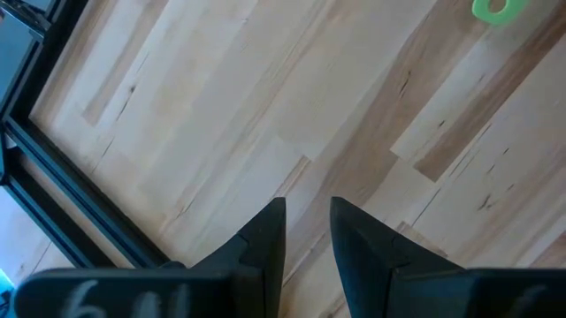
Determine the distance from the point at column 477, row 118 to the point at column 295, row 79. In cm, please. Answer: Roughly 15 cm in a straight line.
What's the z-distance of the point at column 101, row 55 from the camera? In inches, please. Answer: The depth is 13 in.
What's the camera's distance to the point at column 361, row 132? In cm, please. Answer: 24 cm or so.
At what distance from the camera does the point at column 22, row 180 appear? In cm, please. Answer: Close to 33 cm.
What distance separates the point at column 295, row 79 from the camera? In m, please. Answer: 0.26 m.
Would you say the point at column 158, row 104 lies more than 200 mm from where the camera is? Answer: Yep.
